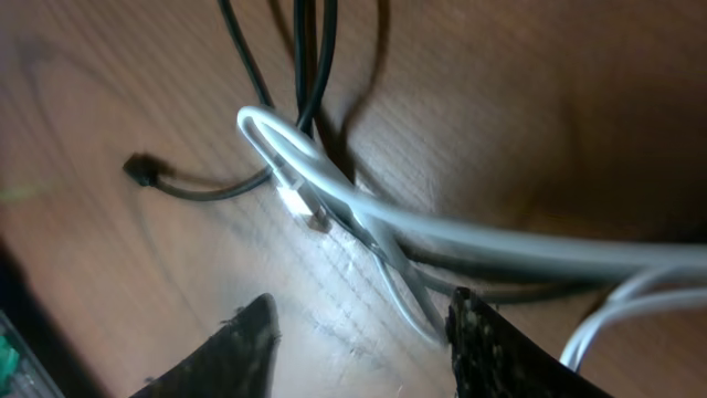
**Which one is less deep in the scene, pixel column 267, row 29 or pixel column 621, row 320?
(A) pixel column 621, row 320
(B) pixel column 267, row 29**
(A) pixel column 621, row 320

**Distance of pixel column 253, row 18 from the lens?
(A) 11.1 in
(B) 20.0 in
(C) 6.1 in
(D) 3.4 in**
(C) 6.1 in

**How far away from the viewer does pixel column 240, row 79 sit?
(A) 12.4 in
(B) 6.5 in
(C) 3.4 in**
(B) 6.5 in

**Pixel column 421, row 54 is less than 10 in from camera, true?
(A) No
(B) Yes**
(B) Yes

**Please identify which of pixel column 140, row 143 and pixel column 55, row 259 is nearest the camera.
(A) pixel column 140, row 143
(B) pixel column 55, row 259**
(A) pixel column 140, row 143

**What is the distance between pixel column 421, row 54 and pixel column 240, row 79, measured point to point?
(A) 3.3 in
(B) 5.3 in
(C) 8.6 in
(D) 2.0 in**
(A) 3.3 in

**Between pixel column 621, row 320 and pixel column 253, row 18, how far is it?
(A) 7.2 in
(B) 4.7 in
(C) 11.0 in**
(A) 7.2 in

